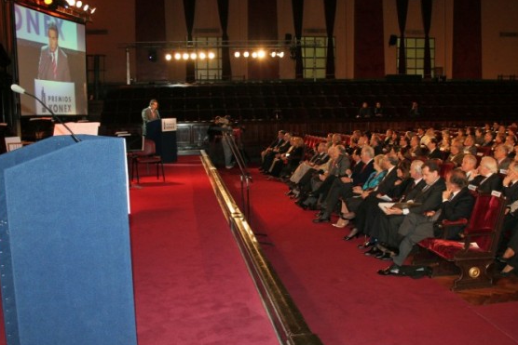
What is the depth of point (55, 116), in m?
1.938
